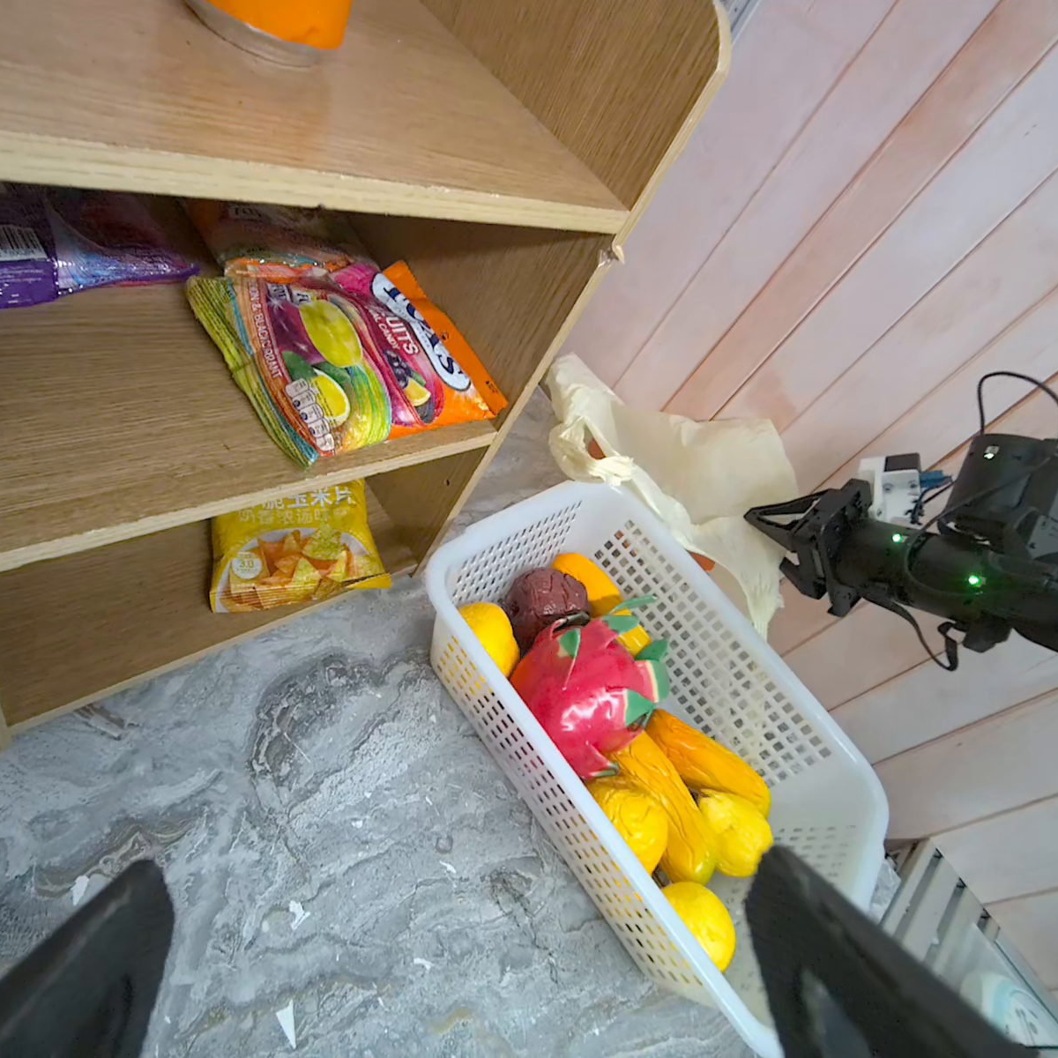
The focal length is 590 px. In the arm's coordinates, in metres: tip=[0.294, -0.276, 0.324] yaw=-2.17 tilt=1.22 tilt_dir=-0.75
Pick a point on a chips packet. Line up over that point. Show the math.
Chips packet: pixel (290, 548)
Going straight down, the gripper lands at: (221, 1044)
Offset right in the picture ~ -0.023 m (measured in the arm's xy plane; from this camera angle, the point appears right of the landing spot)
Offset up in the picture ~ 0.271 m
Picture right, in the arm's axes = (cos(yaw), sin(yaw)) = (cos(-2.17), sin(-2.17)) = (-0.564, -0.826)
Picture up, in the arm's axes = (-sin(yaw), cos(yaw)) = (0.826, -0.564)
Move = offset right * picture right + offset up * picture up = -0.023 * (-0.564, -0.826) + 0.271 * (0.826, -0.564) = (0.237, -0.134) m
Target = tip + move = (0.294, -0.276) + (0.237, -0.134) = (0.531, -0.410) m
Length of the move = sqrt(0.237**2 + (-0.134)**2) = 0.272 m
Already lined up (within 0.02 m)? 0.272 >= 0.02, so no
